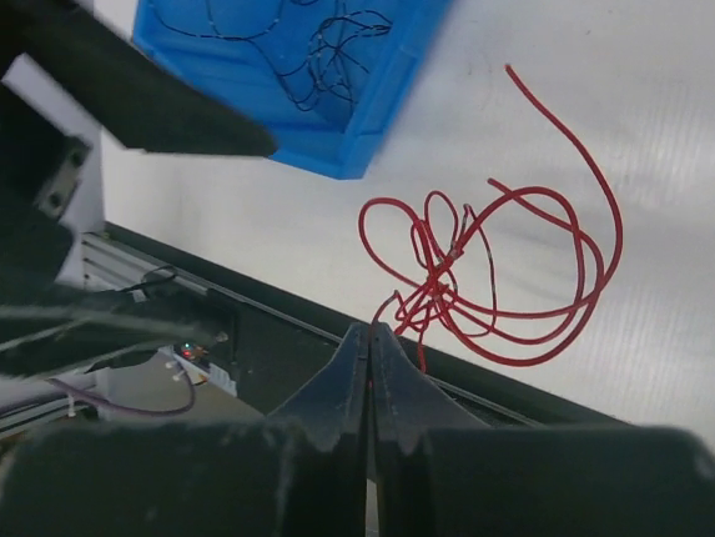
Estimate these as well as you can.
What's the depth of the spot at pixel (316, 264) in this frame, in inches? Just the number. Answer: 19.9
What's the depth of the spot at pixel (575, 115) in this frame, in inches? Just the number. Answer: 12.9
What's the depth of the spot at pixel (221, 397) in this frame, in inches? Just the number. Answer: 25.7
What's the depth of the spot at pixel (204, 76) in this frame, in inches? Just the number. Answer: 17.1
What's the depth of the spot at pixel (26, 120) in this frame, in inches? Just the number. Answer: 7.5
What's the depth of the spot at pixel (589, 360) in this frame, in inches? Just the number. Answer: 13.7
